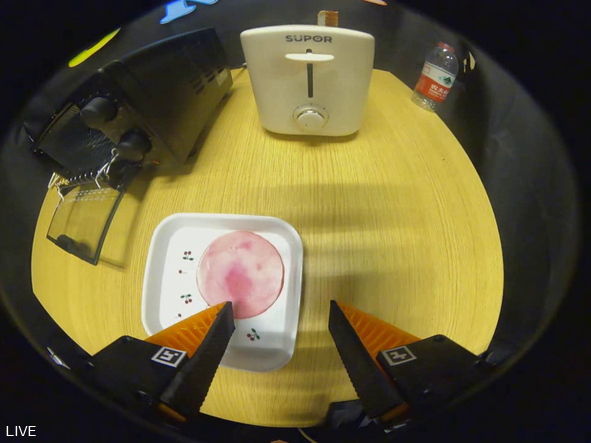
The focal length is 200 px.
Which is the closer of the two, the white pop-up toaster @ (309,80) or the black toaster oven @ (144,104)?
Should be the black toaster oven.
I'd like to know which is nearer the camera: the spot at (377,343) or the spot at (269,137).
It looks like the spot at (377,343) is nearer.
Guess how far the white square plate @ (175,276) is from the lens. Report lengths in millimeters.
It's roughly 157mm from the lens.
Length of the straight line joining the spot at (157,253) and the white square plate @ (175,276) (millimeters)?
That's roughly 33mm.
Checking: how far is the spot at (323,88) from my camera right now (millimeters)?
Close to 159mm.
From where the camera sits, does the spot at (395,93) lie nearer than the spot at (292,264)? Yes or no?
no
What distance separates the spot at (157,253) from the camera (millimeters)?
Looks like 161mm.
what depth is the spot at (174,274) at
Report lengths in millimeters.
158mm or so.
